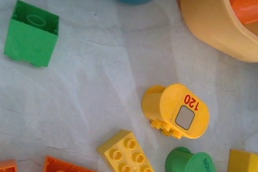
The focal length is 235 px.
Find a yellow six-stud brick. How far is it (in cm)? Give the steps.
Location: (127, 160)
Opposite edges: (112, 170), (142, 150)
Span in pixels = sqrt((142 - 112)^2 + (170 - 150)^2) = 36 px
Real span: about 3.2 cm
Depth = focal length * real span / span in pixels = 235 * 3.2 / 36 = 20.9 cm
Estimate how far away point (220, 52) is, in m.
0.276
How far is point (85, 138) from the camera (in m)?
0.209
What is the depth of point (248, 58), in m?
0.261
